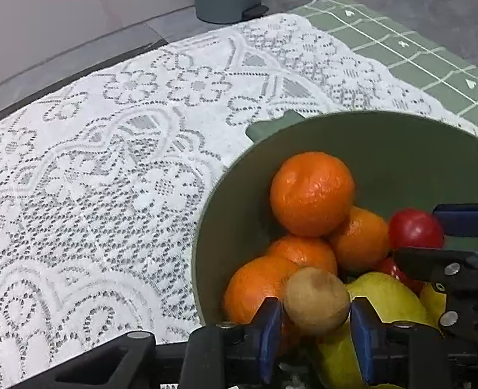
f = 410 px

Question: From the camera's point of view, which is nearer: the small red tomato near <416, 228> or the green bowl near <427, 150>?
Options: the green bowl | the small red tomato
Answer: the small red tomato

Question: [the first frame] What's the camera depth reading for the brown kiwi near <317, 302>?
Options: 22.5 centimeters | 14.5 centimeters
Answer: 14.5 centimeters

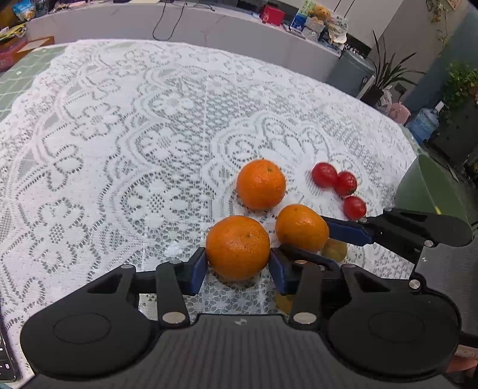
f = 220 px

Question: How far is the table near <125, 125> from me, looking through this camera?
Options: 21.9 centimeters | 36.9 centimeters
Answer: 21.9 centimeters

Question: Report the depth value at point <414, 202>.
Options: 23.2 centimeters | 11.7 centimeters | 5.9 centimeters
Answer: 23.2 centimeters

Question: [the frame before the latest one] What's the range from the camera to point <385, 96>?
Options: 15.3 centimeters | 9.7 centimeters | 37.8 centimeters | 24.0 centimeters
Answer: 37.8 centimeters

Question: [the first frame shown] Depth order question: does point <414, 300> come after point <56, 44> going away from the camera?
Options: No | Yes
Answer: No

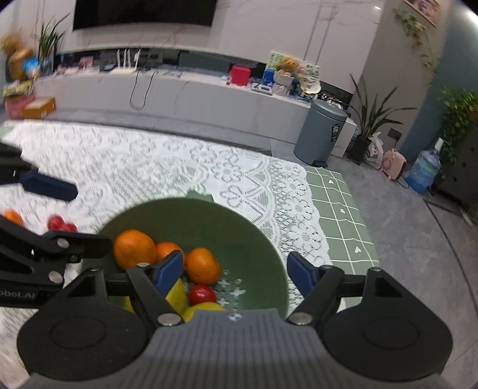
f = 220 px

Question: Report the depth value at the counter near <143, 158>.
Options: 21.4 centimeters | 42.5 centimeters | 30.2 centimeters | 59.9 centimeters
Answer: 42.5 centimeters

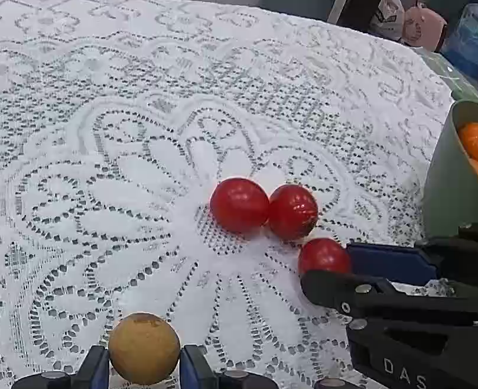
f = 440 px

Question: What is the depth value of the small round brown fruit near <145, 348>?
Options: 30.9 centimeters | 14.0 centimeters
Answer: 14.0 centimeters

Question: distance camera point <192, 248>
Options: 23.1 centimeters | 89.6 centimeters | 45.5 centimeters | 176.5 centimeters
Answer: 23.1 centimeters

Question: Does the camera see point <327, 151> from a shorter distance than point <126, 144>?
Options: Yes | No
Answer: No

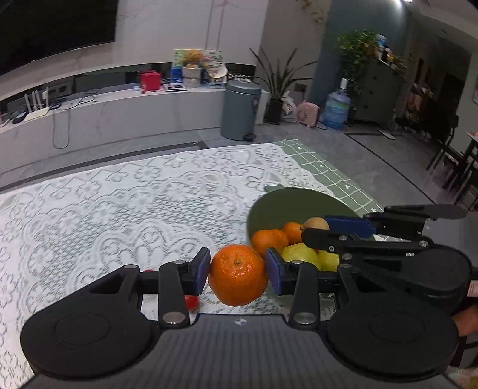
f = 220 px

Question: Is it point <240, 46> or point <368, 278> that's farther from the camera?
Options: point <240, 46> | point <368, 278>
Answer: point <240, 46>

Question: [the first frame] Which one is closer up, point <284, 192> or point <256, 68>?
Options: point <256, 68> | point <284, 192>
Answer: point <284, 192>

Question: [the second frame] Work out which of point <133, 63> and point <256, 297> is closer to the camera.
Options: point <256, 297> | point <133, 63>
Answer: point <256, 297>

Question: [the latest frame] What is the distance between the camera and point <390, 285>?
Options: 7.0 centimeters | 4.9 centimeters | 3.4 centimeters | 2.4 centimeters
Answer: 7.0 centimeters

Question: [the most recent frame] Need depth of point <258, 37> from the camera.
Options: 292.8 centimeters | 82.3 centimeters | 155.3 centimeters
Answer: 155.3 centimeters

